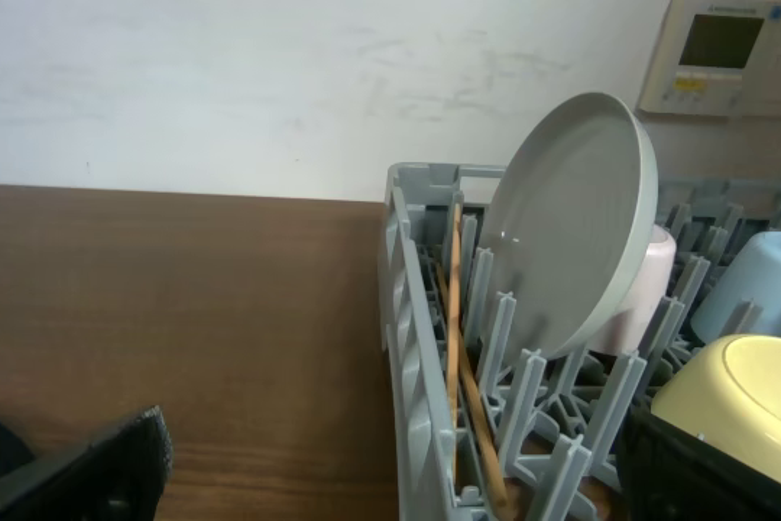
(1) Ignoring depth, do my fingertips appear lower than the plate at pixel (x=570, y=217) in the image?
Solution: yes
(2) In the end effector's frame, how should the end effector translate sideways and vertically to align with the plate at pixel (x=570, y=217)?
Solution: right by 120 mm, down by 35 mm
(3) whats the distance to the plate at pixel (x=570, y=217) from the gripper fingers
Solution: 262 mm
